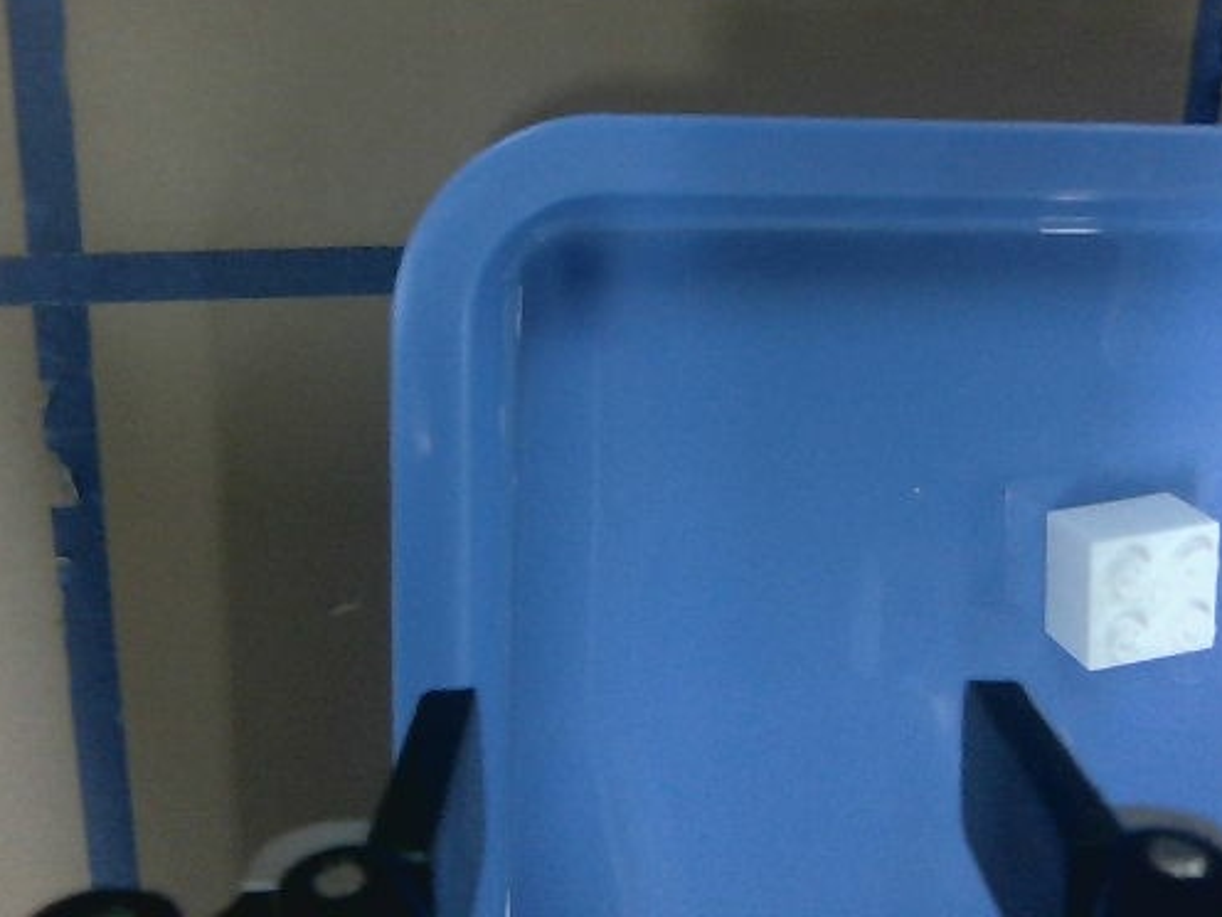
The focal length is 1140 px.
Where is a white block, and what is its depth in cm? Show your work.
Position in the image: (1134, 560)
Endpoints: (1048, 581), (1215, 581)
Span in pixels = 1215 - 1048 = 167 px
Physical span ≈ 3.7 cm
Distance = focal length × physical span / span in pixels = 1140 × 3.7 / 167 = 25.3 cm
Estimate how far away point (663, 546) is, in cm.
25.2
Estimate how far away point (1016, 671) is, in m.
0.278
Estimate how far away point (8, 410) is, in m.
0.222
